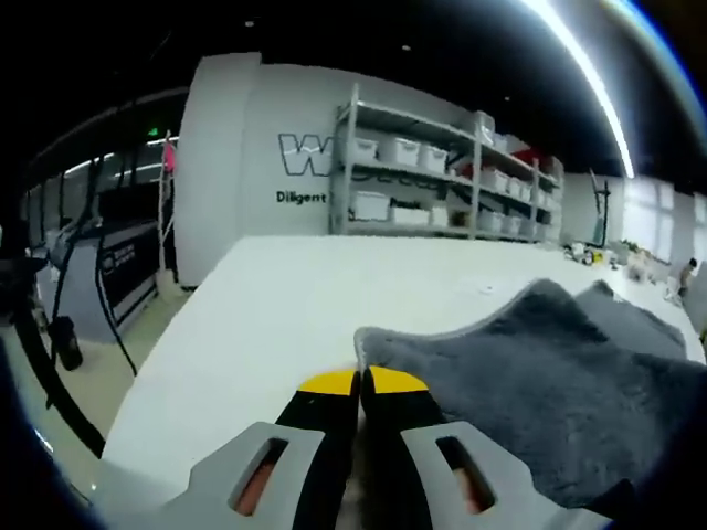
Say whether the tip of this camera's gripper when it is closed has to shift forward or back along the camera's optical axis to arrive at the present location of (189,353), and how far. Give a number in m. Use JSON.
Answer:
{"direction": "forward", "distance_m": 0.044}

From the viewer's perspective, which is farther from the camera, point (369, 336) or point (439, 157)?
point (439, 157)

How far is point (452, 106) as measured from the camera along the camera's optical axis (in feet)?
8.849

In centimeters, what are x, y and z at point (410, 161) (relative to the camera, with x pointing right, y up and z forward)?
(51.2, 98.4, 204.8)

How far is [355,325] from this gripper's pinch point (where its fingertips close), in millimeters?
136

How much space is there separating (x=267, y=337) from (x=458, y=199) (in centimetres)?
340.8

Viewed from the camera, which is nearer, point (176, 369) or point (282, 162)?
point (176, 369)

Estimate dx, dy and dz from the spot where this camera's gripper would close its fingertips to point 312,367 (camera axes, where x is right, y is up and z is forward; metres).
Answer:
(-0.035, -0.037, 0.058)

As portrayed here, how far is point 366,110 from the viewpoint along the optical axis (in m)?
1.875

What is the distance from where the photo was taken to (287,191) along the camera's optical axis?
2.305 metres

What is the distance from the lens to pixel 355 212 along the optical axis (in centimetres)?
227.9

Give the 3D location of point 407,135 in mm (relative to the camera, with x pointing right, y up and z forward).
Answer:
(624, 1608, 2546)

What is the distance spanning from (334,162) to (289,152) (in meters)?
0.500

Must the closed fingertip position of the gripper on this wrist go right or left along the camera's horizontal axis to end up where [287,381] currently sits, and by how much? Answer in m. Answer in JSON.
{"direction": "left", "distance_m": 0.052}

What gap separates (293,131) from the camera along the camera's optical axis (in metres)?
2.136

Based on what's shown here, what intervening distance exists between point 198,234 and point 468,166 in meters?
3.479

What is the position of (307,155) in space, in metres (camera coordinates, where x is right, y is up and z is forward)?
(-0.528, 1.171, 2.273)

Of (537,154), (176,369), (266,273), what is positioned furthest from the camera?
(537,154)

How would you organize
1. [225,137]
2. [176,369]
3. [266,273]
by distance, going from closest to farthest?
[176,369], [266,273], [225,137]

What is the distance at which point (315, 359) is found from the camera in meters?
0.193

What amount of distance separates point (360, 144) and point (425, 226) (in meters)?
1.151

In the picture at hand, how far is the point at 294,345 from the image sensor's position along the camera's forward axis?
0.696 ft

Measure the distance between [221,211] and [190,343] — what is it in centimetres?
234.3

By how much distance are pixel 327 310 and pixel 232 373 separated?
0.152m

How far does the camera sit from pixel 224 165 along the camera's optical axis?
195.4 cm

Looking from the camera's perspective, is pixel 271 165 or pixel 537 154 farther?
pixel 537 154

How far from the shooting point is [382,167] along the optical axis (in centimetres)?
202.4
